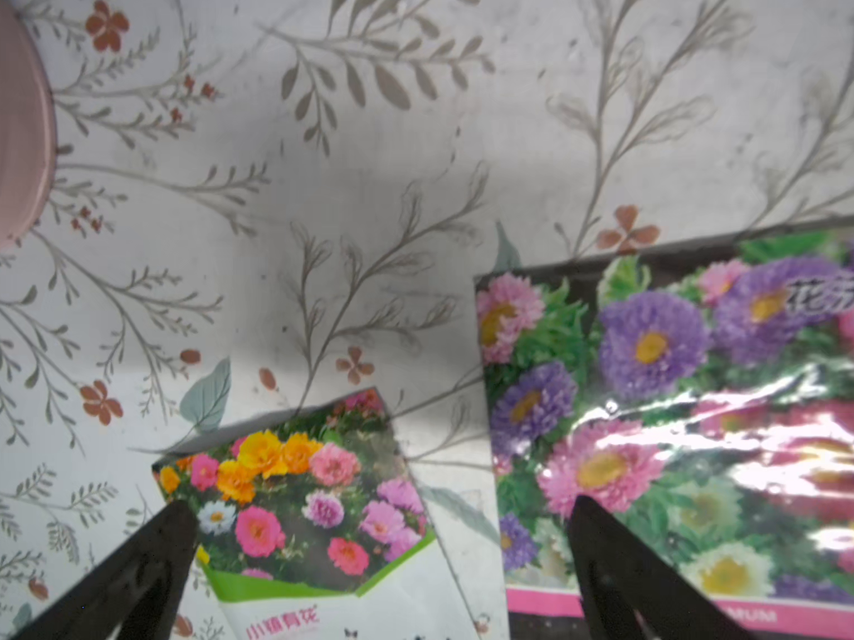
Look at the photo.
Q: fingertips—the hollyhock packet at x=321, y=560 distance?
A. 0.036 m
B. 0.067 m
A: B. 0.067 m
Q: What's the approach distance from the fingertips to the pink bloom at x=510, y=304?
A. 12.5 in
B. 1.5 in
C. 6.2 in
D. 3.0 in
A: B. 1.5 in
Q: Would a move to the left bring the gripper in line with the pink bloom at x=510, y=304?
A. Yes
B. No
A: B. No
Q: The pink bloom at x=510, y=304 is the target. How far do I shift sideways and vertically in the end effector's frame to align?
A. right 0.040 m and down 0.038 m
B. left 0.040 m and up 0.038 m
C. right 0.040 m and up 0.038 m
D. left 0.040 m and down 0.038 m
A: C. right 0.040 m and up 0.038 m
